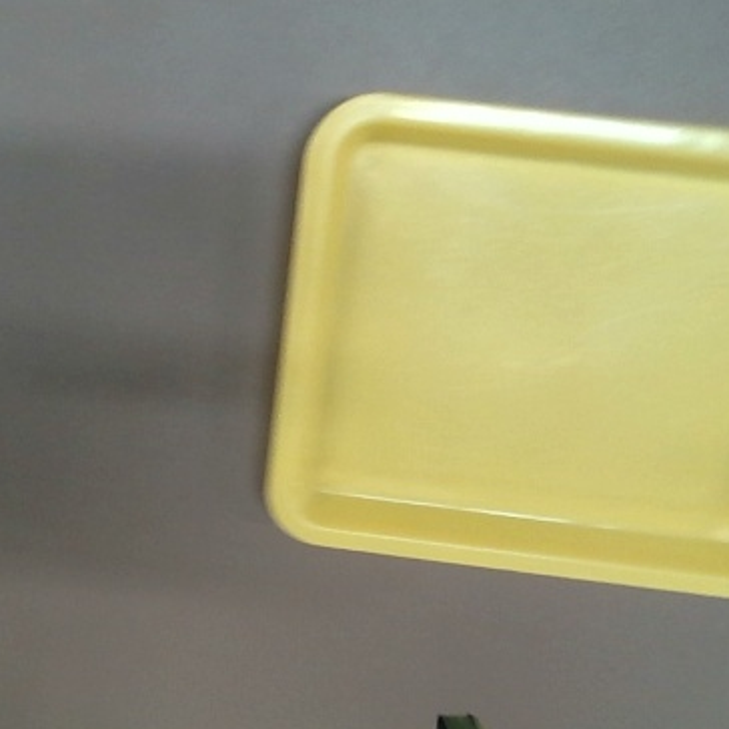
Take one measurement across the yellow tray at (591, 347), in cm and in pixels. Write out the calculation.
Real size ≈ 26.3 cm
Edge pixels: (564, 575), (616, 121)
Apparent size = √((616 − 564)² + (575 − 121)²) = 457 px
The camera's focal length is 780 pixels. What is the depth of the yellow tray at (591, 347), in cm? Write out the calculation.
Distance from the camera = focal length × real size / apparent size = 780 × 26.3 / 457 = 44.9 cm
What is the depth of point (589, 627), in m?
0.530
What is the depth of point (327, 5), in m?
0.394
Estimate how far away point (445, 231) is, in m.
0.435
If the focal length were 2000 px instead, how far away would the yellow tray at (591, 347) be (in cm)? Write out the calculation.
Distance from the camera = focal length × real size / apparent size = 2000 × 26.3 / 457 = 115.1 cm
